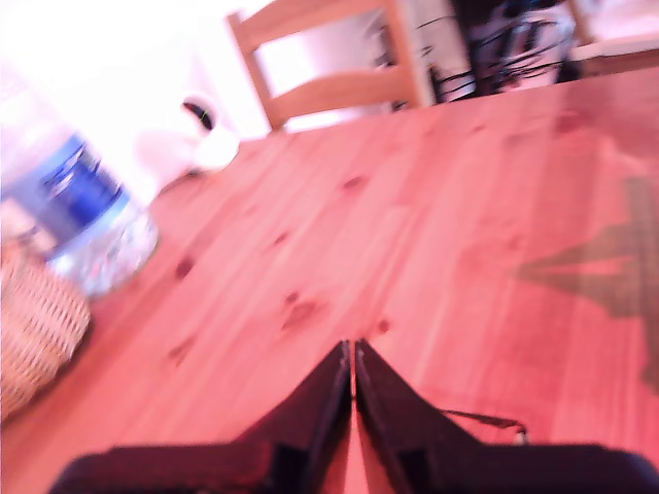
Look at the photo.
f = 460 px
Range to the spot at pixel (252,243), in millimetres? ~556 millimetres
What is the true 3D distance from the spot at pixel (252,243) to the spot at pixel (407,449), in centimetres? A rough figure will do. ~50 centimetres
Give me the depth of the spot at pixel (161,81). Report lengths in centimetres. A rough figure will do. ~79 centimetres
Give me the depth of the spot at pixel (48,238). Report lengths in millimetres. ~548 millimetres
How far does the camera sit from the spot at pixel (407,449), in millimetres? ~75 millimetres
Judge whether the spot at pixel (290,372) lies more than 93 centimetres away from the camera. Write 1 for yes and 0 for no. 0
